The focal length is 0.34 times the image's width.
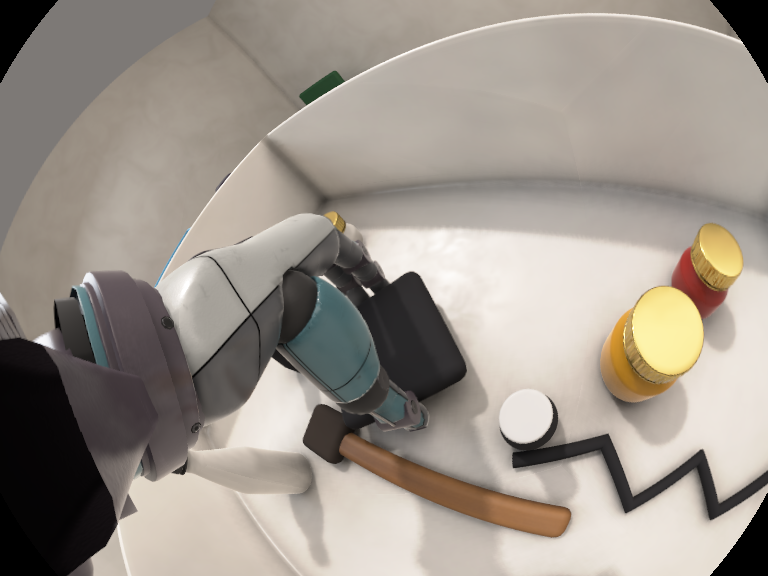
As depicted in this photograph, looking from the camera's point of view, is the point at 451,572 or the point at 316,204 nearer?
the point at 451,572

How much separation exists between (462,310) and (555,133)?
7.81 inches

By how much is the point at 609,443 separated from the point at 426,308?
0.171 m

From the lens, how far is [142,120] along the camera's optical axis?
139.0 cm

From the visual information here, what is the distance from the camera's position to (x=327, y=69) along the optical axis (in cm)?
203.4

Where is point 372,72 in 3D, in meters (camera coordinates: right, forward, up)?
(-0.012, 0.208, 0.224)

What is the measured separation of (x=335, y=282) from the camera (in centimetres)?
23.8

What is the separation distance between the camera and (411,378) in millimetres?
177

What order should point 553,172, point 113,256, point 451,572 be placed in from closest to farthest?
point 451,572 → point 553,172 → point 113,256

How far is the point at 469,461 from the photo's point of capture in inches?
6.24

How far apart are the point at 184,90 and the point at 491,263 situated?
10.843 feet

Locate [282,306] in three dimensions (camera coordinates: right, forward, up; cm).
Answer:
(-3.5, 8.6, -0.6)

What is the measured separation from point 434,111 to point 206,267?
0.265 m

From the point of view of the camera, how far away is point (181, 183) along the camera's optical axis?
192.2 centimetres

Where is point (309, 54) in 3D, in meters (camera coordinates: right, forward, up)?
(-0.776, 1.883, 2.431)

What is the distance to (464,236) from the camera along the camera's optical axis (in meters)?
0.269

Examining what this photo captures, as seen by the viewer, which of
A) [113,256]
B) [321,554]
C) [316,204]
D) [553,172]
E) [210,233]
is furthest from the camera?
[113,256]

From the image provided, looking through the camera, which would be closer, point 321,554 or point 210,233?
point 321,554

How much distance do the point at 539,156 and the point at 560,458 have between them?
0.894 feet

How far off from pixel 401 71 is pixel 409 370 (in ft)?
0.898

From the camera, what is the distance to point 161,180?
5.740ft

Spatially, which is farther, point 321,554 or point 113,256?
point 113,256

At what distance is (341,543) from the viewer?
0.159 meters
